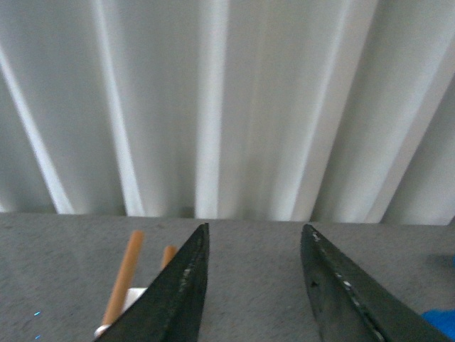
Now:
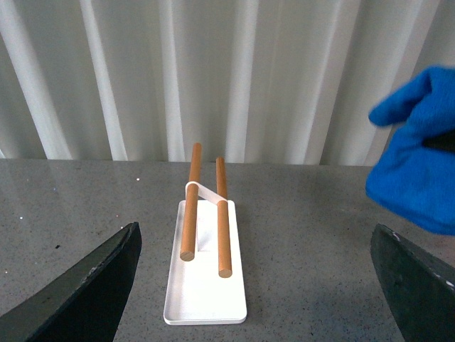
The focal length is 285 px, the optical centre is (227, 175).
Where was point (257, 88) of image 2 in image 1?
[231, 138]
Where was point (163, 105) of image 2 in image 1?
[114, 151]
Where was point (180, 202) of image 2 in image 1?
hidden
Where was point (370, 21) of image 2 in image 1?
[378, 58]
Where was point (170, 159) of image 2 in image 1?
[128, 213]
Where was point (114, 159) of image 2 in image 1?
[59, 212]
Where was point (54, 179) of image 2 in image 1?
out of view
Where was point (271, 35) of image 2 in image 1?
[247, 74]
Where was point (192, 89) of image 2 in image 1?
[147, 137]
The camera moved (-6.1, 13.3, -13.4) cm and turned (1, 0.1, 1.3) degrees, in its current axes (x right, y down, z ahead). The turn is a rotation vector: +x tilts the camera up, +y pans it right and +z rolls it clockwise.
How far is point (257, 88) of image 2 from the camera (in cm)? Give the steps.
Same point in image 1: (231, 138)
Lens distortion: small
Without the rotation = (231, 138) rotated by (-1, -0.1, -1.3) degrees = (230, 143)
Parallax in y = 143 − 88 = 55 px
Pixels from centre = 143 − 175 = -32 px
Depth = (focal length × move down − pixels from centre × move ahead) / parallax = (285 × 13.3 − (-32) × (-13.4)) / 55 = (3790.5 − 428.8) / 55 = 3361.7 / 55 = 61.1 cm
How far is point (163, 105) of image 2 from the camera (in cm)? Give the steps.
Same point in image 1: (114, 151)
Lens distortion: small
Without the rotation = (114, 151) rotated by (-1, -0.1, -1.3) degrees = (113, 159)
Parallax in y = 159 − 105 = 54 px
Pixels from centre = 159 − 175 = -16 px
Depth = (focal length × move down − pixels from centre × move ahead) / parallax = (285 × 13.3 − (-16) × (-13.4)) / 54 = (3790.5 − 214.4) / 54 = 3576.1 / 54 = 66.2 cm
